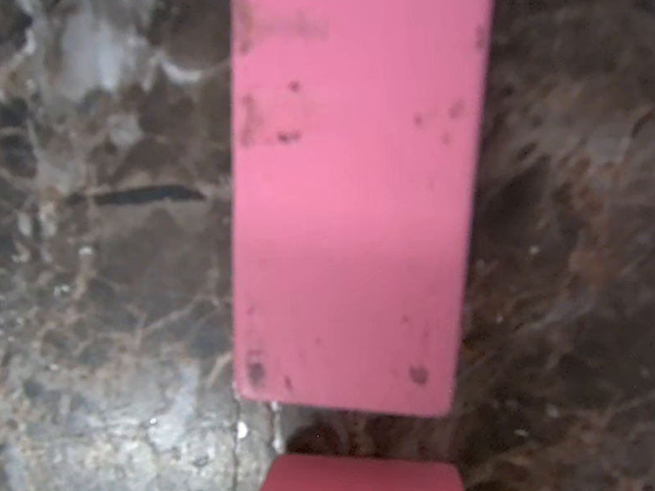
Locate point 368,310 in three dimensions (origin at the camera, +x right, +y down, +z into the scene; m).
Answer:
(0.005, 0.008, 0.068)

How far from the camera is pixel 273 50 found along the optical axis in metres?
0.067

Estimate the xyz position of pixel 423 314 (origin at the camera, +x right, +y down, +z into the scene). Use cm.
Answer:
(1.2, 0.8, 6.7)

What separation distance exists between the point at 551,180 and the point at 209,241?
4.9 cm

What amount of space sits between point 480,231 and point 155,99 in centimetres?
4.9

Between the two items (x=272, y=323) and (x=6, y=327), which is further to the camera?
(x=6, y=327)

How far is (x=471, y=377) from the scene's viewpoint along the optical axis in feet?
0.265

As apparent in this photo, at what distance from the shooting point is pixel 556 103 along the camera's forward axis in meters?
0.076

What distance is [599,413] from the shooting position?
0.078 meters

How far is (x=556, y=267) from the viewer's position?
0.255 feet

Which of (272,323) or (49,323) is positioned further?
(49,323)

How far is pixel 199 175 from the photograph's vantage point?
0.278 feet

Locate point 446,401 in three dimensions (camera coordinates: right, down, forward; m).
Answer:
(0.015, 0.018, 0.067)

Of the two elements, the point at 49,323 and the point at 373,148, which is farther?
the point at 49,323

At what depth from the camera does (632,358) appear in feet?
0.252

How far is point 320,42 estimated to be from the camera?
0.218ft

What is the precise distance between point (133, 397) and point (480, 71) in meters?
0.068

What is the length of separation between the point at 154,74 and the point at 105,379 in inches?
1.74

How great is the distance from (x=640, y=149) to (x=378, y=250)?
3.8 centimetres

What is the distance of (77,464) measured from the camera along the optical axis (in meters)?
0.092
